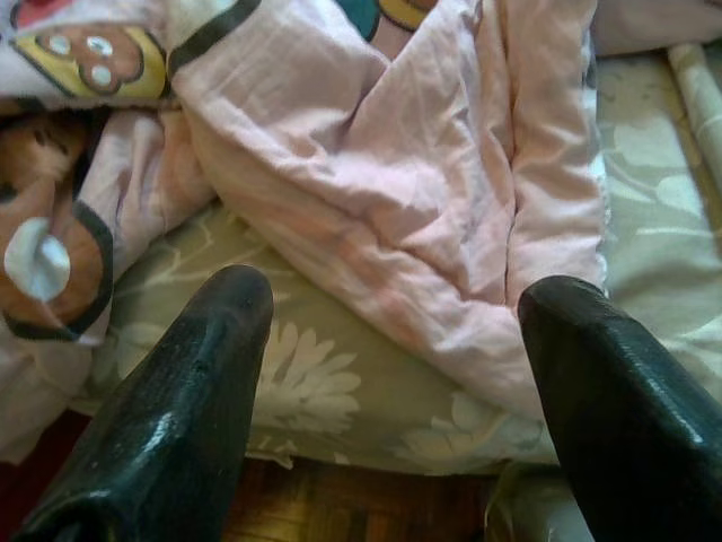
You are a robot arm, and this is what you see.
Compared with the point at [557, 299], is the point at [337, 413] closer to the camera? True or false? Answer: False
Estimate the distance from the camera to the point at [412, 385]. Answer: 24.9cm
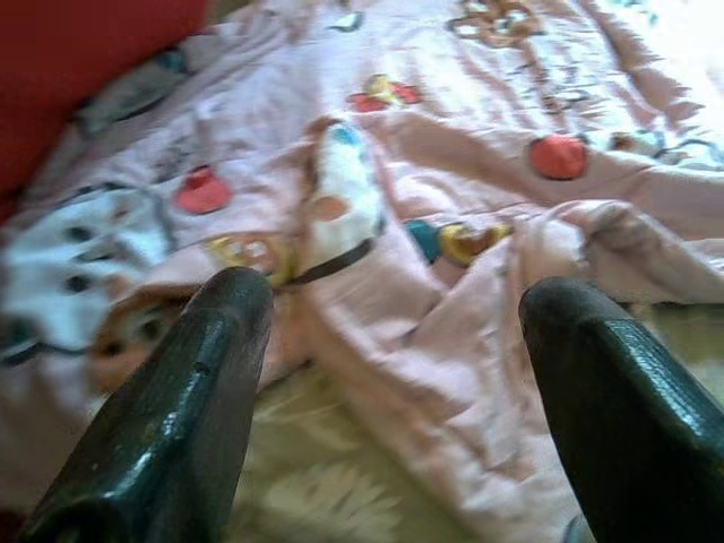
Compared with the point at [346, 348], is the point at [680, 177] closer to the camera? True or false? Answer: False
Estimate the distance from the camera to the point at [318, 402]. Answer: 36.6cm
